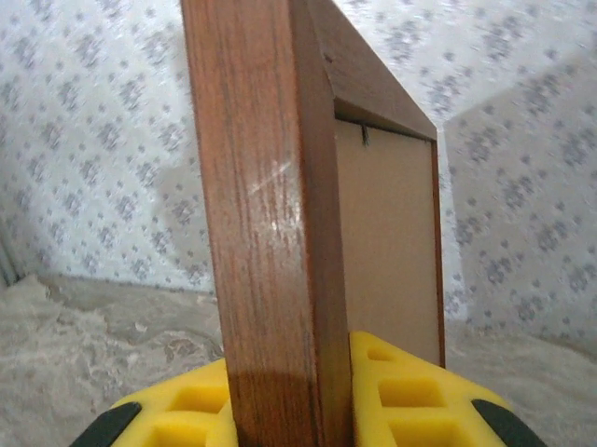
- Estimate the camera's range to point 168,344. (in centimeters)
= 57
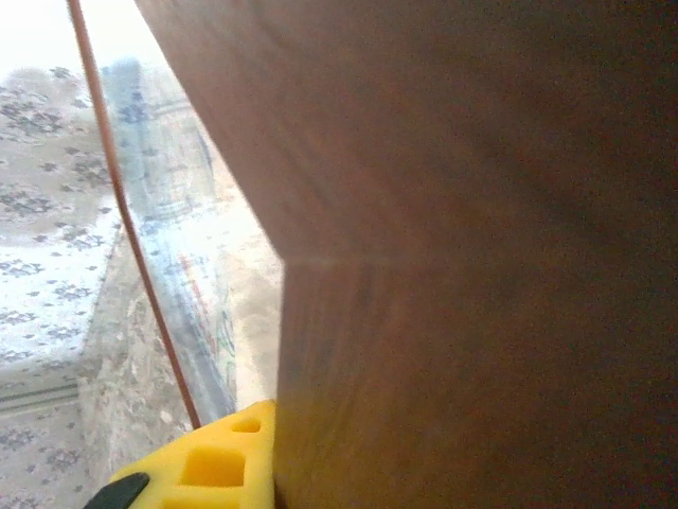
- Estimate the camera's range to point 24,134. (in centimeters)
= 40
